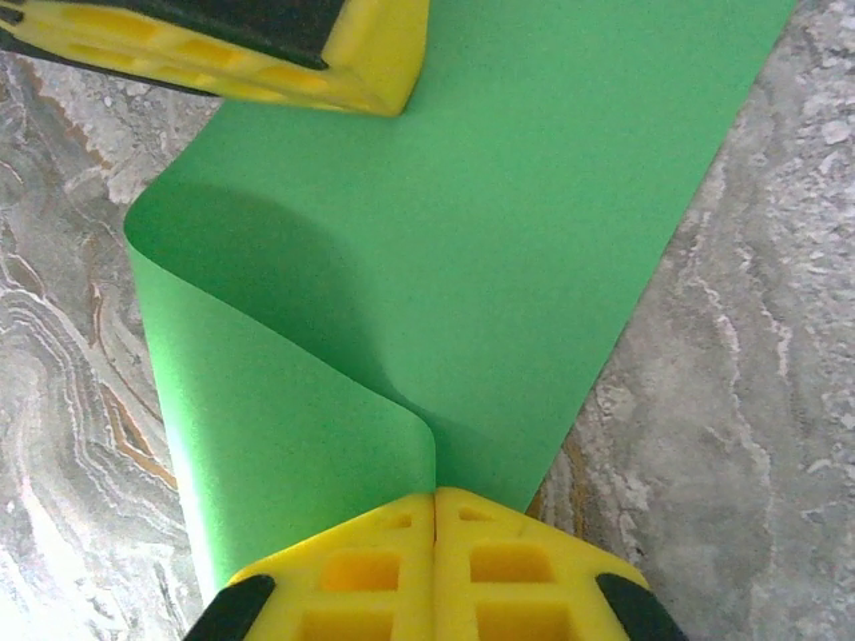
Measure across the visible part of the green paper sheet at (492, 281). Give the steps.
Actual size ≈ 8.7 cm
Edges: (427, 49), (545, 470)
Size in the image = sqrt((545 - 427)^2 + (470 - 49)^2) = 437 px
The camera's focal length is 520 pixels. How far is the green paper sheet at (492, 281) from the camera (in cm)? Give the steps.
Depth = focal length * actual size / size in the image = 520 * 8.7 / 437 = 10.4 cm
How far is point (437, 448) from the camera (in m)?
0.097
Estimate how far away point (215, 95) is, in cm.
10.4
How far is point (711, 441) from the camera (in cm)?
8.7
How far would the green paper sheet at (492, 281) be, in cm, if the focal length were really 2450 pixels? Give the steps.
Depth = focal length * actual size / size in the image = 2450 * 8.7 / 437 = 48.8 cm
